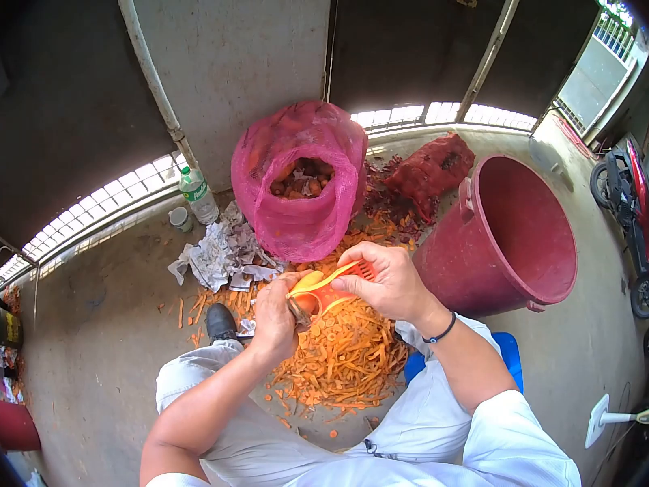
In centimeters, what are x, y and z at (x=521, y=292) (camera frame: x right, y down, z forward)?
(42.5, 10.4, 40.4)

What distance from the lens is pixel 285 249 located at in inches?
31.28

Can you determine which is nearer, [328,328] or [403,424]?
[403,424]

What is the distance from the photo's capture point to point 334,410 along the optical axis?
732 mm

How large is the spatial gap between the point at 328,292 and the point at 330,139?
0.49 m

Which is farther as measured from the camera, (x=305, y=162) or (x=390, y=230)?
(x=390, y=230)

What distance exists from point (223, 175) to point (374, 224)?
678 mm

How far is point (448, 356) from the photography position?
29.2 centimetres

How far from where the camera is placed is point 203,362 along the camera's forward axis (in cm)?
38.0

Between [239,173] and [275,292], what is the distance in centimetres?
50.3

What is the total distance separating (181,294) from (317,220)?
617 mm

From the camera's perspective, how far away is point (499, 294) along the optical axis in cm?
48.7

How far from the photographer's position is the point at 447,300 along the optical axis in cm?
71.0

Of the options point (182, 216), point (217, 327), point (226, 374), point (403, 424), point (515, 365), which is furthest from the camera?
point (182, 216)

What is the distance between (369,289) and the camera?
28.7 centimetres

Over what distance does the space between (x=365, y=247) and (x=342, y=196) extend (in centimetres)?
37.4

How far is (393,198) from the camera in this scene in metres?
1.10

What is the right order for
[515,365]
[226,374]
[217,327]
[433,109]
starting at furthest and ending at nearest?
1. [433,109]
2. [217,327]
3. [515,365]
4. [226,374]

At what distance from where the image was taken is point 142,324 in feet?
2.58

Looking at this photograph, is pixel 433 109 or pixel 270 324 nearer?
pixel 270 324

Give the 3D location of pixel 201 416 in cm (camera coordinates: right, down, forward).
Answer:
(-16.0, 22.2, 23.4)

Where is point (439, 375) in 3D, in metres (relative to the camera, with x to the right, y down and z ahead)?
(0.207, 0.238, 0.368)

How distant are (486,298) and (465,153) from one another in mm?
920
